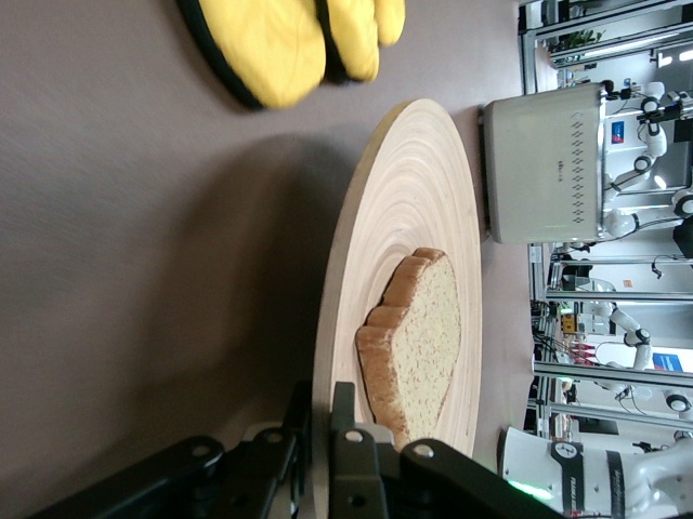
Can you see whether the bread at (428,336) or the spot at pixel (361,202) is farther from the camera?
The bread at (428,336), I'd say.
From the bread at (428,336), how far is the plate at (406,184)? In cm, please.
Looks like 9.5 cm.
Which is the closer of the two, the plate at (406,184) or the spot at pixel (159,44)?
the spot at pixel (159,44)
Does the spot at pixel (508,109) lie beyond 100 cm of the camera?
no
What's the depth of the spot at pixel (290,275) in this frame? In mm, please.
Estimated at 235 mm.
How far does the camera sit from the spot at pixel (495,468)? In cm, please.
Depth: 78.7 cm.
